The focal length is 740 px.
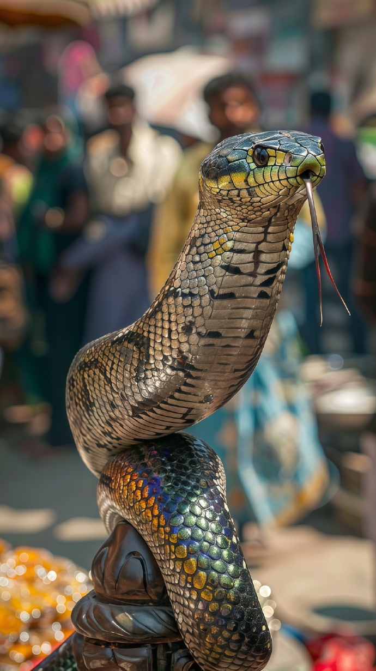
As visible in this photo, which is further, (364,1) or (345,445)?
(364,1)

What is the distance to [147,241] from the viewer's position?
3924 millimetres

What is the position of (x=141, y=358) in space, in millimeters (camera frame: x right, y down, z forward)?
(-48, 24, 771)

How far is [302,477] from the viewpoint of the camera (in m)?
3.08

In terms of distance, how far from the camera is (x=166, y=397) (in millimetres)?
759

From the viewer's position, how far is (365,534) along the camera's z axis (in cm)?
312

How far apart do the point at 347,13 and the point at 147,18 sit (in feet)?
7.85

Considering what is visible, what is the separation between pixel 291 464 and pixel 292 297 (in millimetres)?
2661

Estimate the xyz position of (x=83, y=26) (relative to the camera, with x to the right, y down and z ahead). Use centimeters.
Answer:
(-63, -186, 446)

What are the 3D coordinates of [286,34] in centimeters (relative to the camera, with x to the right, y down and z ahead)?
(93, -284, 702)

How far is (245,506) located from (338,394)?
1.03m

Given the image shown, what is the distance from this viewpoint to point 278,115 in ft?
22.3

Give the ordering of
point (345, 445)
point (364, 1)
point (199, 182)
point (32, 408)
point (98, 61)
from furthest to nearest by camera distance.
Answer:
point (98, 61) > point (364, 1) > point (32, 408) > point (345, 445) > point (199, 182)

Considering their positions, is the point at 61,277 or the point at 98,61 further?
the point at 98,61

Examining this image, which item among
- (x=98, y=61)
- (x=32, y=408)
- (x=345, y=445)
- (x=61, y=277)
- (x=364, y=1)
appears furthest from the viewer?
(x=98, y=61)

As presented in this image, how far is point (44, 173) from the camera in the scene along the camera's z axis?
4.45 metres

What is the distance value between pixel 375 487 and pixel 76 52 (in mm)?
7079

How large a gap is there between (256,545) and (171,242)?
1.41 metres

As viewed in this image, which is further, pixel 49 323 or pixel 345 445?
pixel 49 323

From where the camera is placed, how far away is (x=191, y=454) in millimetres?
833

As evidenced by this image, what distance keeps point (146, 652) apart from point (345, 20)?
6.74 meters

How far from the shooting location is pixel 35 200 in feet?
14.4

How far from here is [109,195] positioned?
400cm
